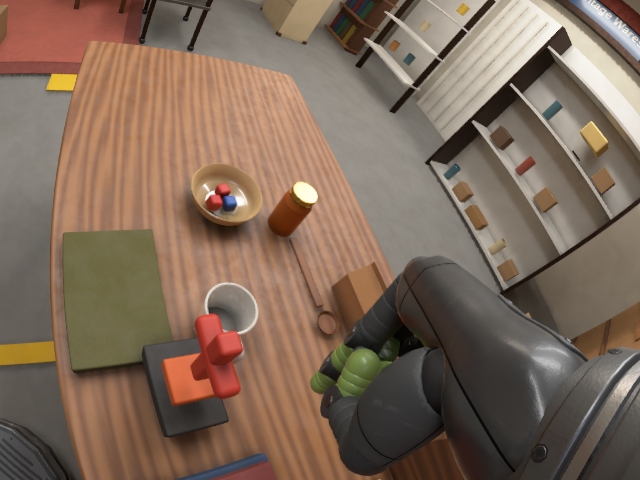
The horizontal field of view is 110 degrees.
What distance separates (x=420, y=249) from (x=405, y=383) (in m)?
2.638

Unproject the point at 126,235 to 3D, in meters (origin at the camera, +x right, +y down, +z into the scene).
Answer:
(-0.359, -0.008, 0.544)

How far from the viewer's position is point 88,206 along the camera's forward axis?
549mm

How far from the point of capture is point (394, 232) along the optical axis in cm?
253.4

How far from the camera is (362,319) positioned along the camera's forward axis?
15.5 centimetres

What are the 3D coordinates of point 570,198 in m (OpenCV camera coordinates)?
(2.526, -0.418, 2.669)

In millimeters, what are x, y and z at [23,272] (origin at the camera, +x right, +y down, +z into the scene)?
(-1252, 137, 1003)

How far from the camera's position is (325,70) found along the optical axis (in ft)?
12.216

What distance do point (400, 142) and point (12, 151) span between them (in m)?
3.586

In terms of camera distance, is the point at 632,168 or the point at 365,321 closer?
the point at 365,321

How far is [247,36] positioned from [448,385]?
402.8cm

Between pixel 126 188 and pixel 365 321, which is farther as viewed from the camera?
pixel 126 188

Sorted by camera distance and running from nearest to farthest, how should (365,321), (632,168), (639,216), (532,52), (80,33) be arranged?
(365,321), (80,33), (632,168), (639,216), (532,52)

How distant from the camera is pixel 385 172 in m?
2.996

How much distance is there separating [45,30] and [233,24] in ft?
7.161

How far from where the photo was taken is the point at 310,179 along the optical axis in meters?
0.962

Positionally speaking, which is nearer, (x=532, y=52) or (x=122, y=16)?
(x=122, y=16)

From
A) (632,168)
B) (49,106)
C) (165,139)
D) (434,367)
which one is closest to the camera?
(434,367)

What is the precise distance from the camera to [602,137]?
6.813 feet

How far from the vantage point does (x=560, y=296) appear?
3518 millimetres

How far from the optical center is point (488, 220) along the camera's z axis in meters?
3.447

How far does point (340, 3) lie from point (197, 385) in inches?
231.74

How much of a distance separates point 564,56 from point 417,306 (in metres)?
4.008
